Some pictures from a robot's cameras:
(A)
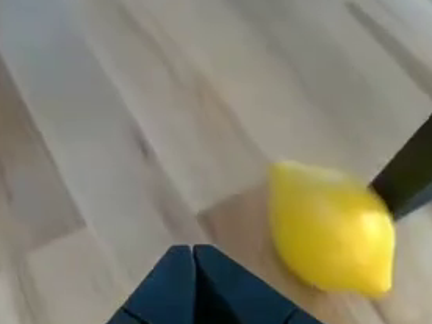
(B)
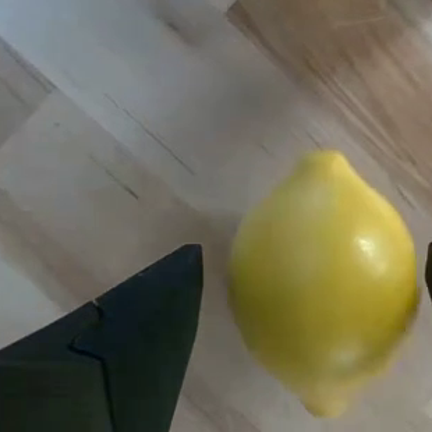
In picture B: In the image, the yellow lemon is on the right.
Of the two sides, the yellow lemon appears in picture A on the right.
